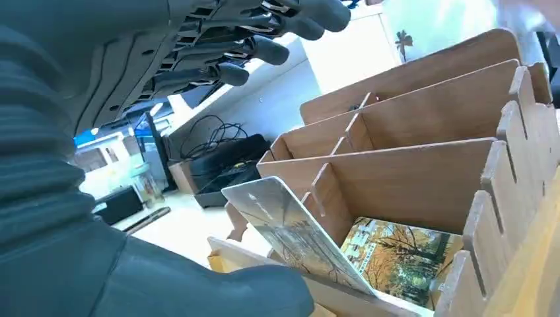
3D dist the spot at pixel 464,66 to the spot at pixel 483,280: 13.3 centimeters
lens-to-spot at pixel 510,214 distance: 10.8 centimeters
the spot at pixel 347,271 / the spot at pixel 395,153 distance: 7.1 centimeters
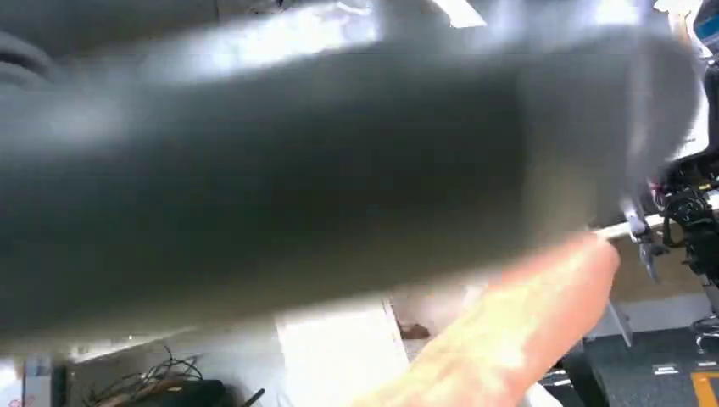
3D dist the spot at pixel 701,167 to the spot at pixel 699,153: 10.2 centimeters
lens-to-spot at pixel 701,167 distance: 146.1 centimeters
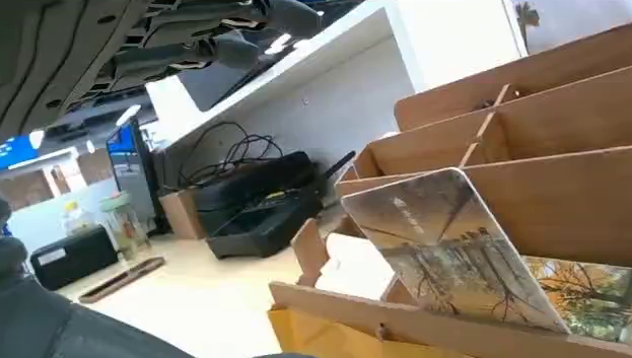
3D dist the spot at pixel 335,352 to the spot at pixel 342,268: 5.7 centimeters
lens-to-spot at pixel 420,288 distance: 14.5 centimeters
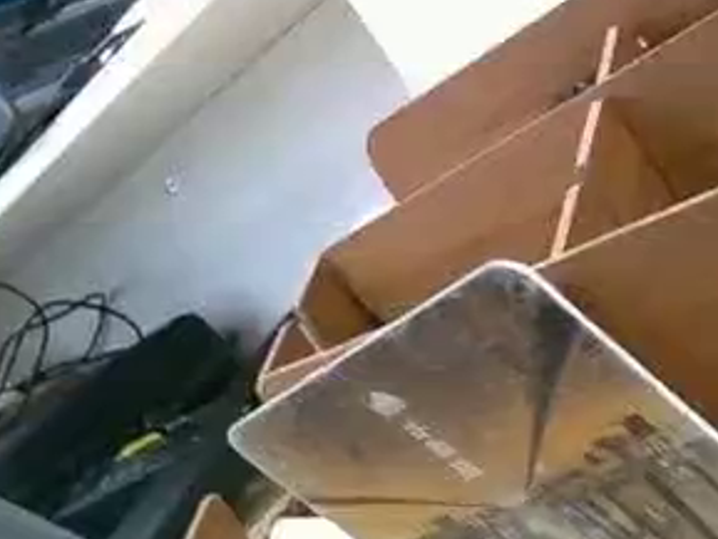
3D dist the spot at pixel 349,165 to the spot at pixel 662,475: 59.9 centimeters
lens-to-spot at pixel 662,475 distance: 9.3 centimeters
